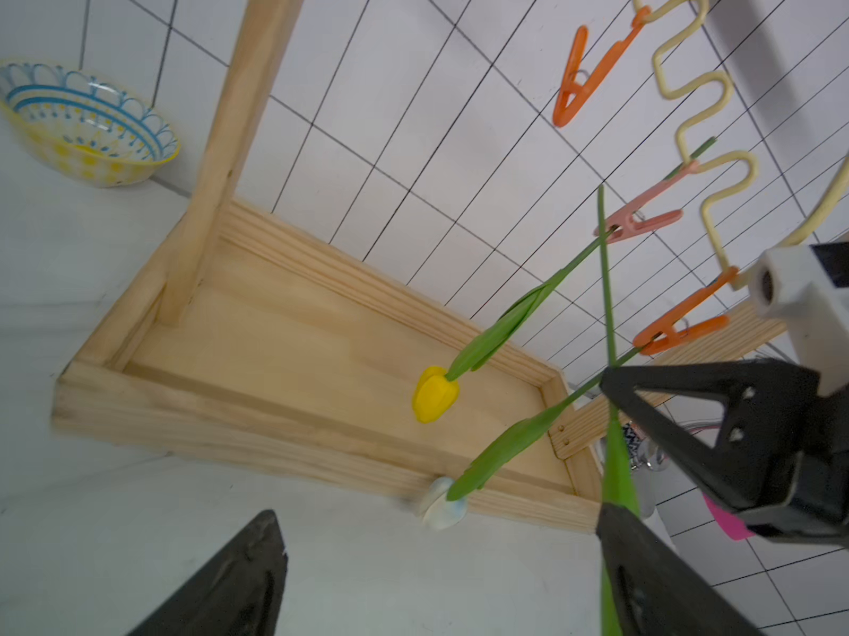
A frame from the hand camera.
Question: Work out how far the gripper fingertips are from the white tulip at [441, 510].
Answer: 23.9 centimetres

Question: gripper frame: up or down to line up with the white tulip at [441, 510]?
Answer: down

